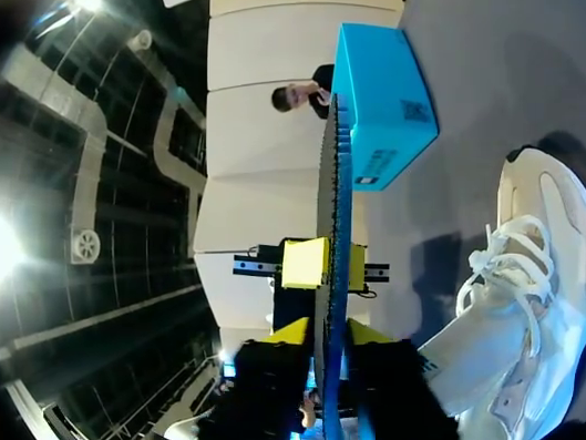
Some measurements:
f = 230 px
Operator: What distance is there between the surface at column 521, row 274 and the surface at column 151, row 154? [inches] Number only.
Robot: 228.2
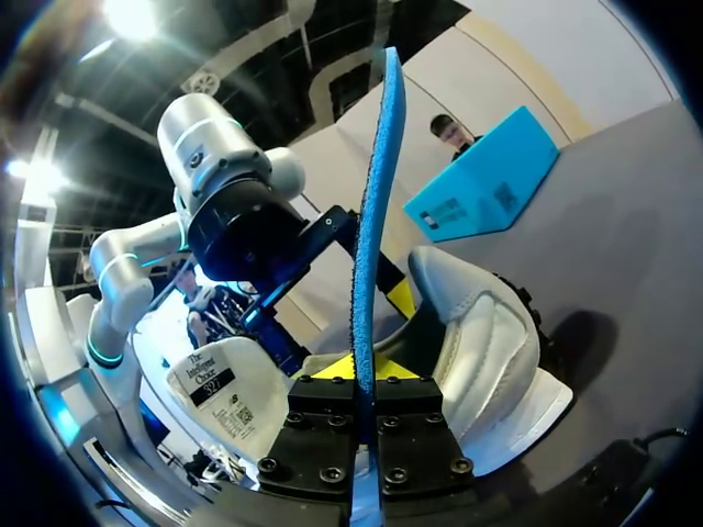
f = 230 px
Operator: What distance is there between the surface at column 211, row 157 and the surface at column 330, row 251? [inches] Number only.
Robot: 60.0
